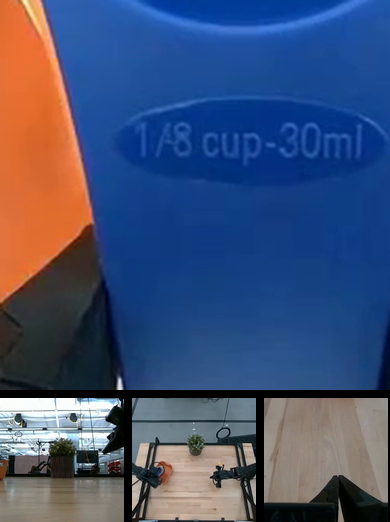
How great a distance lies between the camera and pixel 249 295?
80 millimetres

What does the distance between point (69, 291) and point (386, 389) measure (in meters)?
0.040

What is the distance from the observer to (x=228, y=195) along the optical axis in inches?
2.84

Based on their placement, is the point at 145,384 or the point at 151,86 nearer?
the point at 151,86

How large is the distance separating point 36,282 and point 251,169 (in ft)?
0.099

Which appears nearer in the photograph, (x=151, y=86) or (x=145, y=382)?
(x=151, y=86)

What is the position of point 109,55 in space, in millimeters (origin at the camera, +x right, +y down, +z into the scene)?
(-8, -13, 64)

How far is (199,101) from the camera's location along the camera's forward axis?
0.066 meters

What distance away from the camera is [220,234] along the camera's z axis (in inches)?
2.96

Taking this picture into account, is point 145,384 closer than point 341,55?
No

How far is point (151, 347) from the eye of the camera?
0.086 meters

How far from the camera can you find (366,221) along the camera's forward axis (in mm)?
73

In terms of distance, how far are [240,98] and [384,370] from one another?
0.040 m

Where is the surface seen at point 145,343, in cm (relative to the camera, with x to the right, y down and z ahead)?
(-0.6, 1.8, 8.6)

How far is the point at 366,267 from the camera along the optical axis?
0.250 ft

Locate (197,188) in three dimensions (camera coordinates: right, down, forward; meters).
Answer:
(0.000, -0.001, 0.072)

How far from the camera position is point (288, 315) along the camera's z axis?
0.081m

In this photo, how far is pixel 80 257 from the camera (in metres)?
0.089

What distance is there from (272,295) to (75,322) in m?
0.023

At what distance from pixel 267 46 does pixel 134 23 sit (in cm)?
1.3

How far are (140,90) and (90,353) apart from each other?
0.031 m
